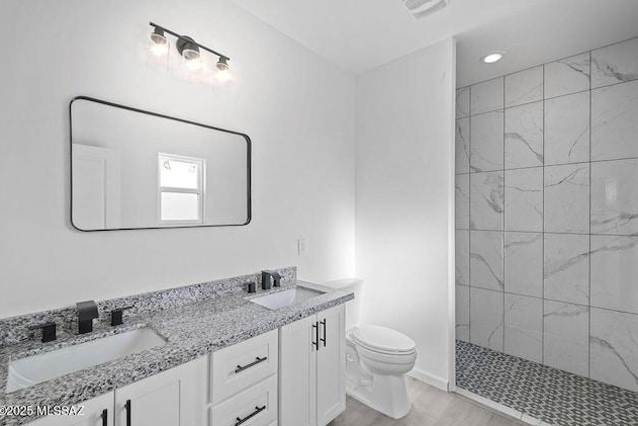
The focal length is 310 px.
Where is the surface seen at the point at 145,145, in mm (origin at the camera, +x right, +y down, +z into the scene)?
(-861, -335, 1542)

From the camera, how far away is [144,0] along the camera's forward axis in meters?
1.54

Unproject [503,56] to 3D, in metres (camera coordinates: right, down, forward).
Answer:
(1.47, -1.25, 2.50)

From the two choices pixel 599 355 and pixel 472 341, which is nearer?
pixel 599 355

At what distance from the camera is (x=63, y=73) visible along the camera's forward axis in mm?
1306

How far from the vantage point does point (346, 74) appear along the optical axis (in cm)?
279

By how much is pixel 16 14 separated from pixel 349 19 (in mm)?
1701

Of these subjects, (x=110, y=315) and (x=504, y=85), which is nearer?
(x=110, y=315)

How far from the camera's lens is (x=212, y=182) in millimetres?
1824

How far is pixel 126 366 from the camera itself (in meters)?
1.00

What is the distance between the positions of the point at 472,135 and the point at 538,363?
211cm

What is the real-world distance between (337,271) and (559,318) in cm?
185

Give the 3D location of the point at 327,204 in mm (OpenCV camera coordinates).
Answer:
(66, -67, 2594)

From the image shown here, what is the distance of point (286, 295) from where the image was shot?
204 cm

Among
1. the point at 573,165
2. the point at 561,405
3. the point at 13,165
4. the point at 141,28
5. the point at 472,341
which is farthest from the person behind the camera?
the point at 472,341

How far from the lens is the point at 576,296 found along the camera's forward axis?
248cm

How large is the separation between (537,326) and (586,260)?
681 millimetres

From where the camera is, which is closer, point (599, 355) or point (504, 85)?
point (599, 355)

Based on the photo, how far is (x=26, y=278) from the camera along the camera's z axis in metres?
1.22

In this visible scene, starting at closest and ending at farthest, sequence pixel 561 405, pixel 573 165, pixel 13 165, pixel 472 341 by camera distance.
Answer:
1. pixel 13 165
2. pixel 561 405
3. pixel 573 165
4. pixel 472 341

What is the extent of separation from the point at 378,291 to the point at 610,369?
176cm

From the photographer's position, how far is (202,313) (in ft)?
5.04

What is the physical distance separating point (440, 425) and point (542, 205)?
1.92m
